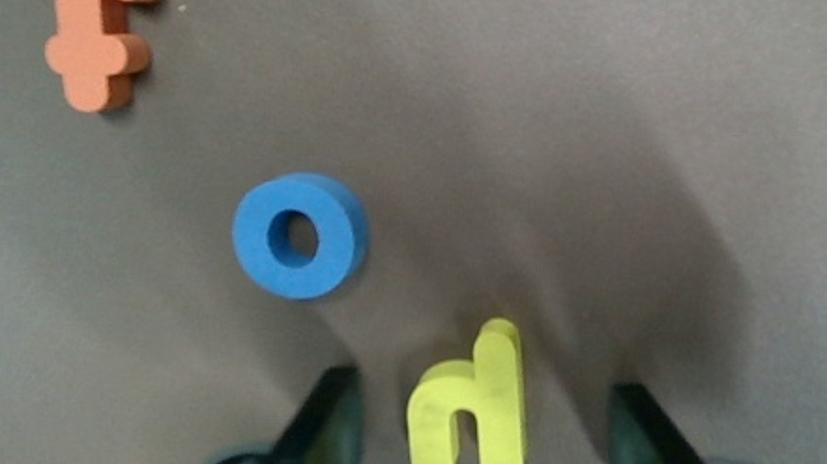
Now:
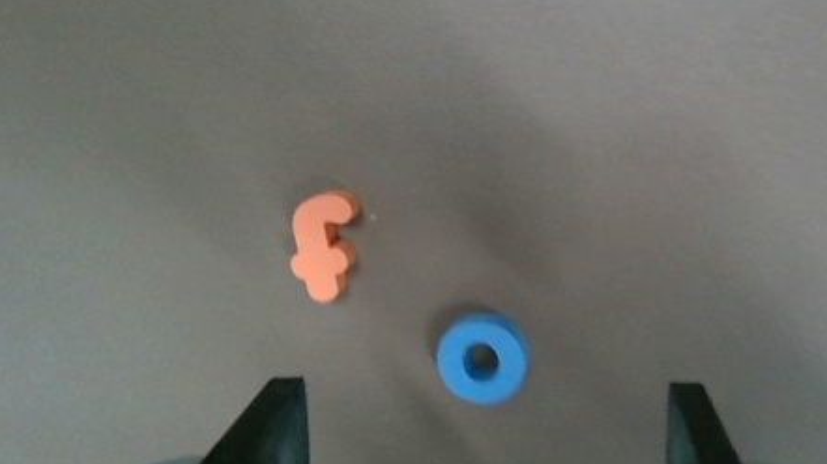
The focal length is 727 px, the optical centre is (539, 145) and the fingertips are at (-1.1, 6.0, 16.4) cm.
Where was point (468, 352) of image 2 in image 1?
[278, 220]
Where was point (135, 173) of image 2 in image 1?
out of view
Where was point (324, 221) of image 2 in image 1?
out of view
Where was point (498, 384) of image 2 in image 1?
[313, 272]
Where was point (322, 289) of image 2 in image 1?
[86, 93]
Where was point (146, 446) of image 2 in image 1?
out of view
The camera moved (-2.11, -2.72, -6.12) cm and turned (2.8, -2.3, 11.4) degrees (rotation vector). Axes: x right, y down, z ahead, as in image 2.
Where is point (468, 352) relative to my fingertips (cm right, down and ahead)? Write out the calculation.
Match in image 1: (278, 220)
Lens distortion: small
With the camera's turn undone = (278, 220) rotated by (-2.8, 2.3, -11.4) degrees = (332, 302)
Parallax in x = 332 - 468 = -136 px
Pixels from centre = 332 - 539 = -207 px
Depth = (focal length * move right - pixels from centre * move ahead) / parallax = (727 * (-2.11) - (-207) * (-6.12)) / (-136) = (-1533.97 - 1266.84) / (-136) = -2800.81 / (-136) = 20.6 cm
Right of the camera = (x - centre x) * depth / focal length = (468 - 539) * 20.6 / 727 = -2.0 cm
Down from the camera = (y - centre y) * depth / focal length = (352 - 145) * 20.6 / 727 = 5.9 cm
From the fingertips = (right, down, depth) - fingertips = (-2.0, 5.9, 20.6) - (-1.1, 6.0, 16.4) = (-0.9, -0.1, 4.2) cm
Would closing now pinch that exact spot? no
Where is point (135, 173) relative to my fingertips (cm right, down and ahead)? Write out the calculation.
Match in image 1: out of view, so can't triangulate
Estimated depth ~ 21.3 cm
Right of the camera ~ -12.0 cm
Down from the camera ~ 0.8 cm
From the fingertips = (right, down, depth) - fingertips = (-12.0, 0.8, 21.3) - (-1.1, 6.0, 16.4) = (-10.9, -5.2, 4.9) cm
Would closing now pinch that exact spot? no
